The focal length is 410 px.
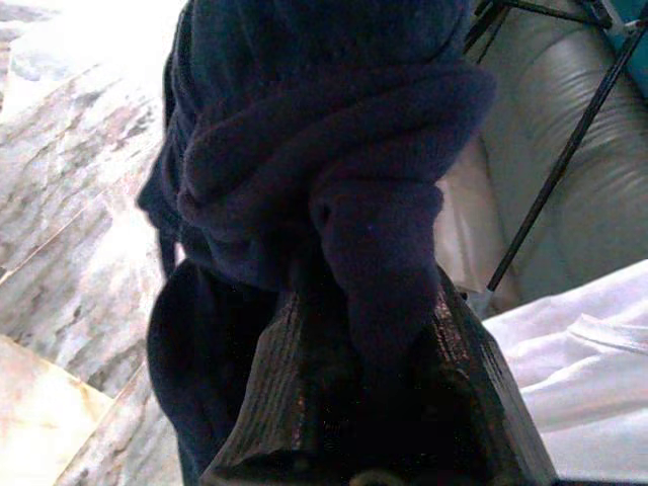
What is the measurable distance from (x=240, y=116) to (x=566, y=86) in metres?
0.869

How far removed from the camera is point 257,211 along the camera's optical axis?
0.069 m

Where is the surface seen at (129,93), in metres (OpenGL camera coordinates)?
(-0.511, 0.377, -1.070)

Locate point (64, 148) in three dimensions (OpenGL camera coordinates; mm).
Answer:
(-599, 206, -941)

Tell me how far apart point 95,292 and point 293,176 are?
0.842m

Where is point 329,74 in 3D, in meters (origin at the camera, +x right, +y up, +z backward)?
(0.001, 0.025, -0.062)

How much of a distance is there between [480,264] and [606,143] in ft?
1.226

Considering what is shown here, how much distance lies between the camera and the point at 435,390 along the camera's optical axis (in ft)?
0.187

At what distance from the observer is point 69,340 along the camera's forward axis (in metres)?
0.726

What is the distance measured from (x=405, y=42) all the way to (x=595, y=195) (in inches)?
29.28

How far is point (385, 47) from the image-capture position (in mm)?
61

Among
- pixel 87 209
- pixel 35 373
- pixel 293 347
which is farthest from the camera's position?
pixel 87 209

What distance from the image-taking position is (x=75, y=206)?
86.9cm

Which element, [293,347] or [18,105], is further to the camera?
[18,105]

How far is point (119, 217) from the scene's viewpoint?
2.861 ft

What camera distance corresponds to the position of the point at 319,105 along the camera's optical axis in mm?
63

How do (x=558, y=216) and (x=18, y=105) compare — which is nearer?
(x=558, y=216)

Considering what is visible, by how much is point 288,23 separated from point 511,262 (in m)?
0.929

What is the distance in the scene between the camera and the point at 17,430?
64.4 cm

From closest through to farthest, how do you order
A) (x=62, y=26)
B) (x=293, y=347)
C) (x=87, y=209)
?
(x=293, y=347) → (x=87, y=209) → (x=62, y=26)

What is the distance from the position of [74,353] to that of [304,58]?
0.818 m

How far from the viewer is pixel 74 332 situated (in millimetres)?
735
